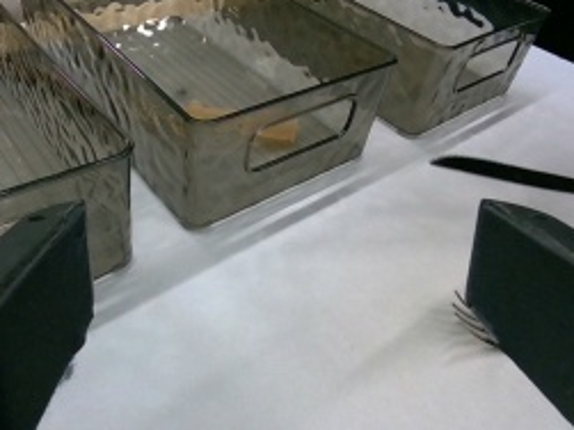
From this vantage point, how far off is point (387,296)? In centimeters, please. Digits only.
27.3
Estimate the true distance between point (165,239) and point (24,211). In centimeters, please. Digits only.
9.6
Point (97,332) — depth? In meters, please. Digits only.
0.227
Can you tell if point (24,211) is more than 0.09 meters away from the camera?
Yes.
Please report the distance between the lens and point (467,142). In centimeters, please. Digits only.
39.7
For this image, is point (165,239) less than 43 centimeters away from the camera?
Yes.
